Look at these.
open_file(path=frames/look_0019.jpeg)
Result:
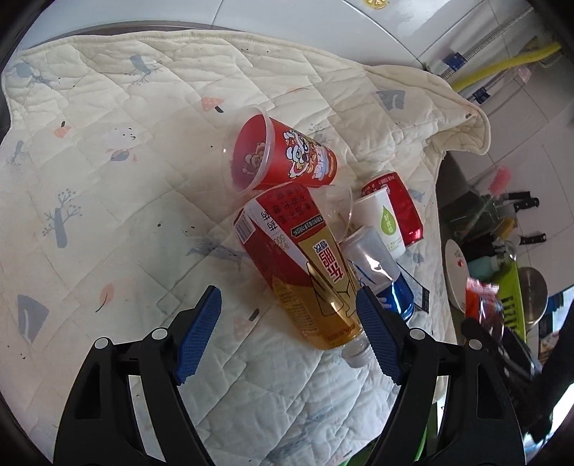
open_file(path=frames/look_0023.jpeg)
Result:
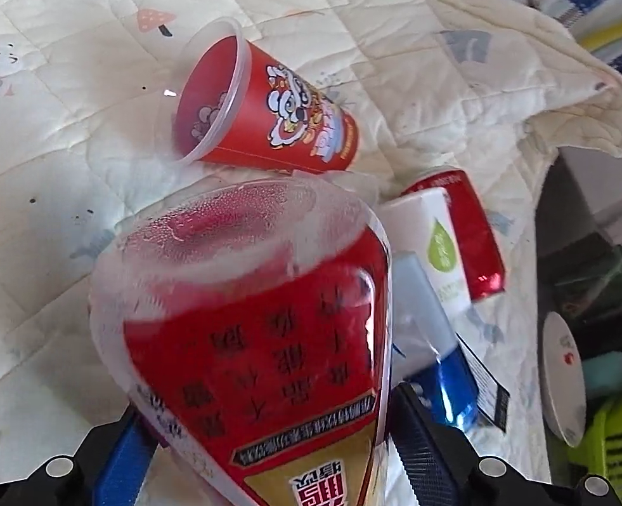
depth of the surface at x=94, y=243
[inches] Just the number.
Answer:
7
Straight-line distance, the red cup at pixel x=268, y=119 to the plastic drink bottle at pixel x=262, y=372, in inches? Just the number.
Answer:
6
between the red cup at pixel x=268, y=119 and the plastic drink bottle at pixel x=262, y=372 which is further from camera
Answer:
red cup
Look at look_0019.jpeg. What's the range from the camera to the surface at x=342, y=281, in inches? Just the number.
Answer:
7
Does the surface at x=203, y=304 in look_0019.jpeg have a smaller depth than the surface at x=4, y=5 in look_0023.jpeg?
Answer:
Yes
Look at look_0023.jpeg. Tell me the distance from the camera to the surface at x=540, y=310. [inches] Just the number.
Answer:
20
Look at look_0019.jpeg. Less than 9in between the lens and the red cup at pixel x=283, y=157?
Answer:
Yes
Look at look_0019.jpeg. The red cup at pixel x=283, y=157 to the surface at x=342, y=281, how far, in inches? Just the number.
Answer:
5
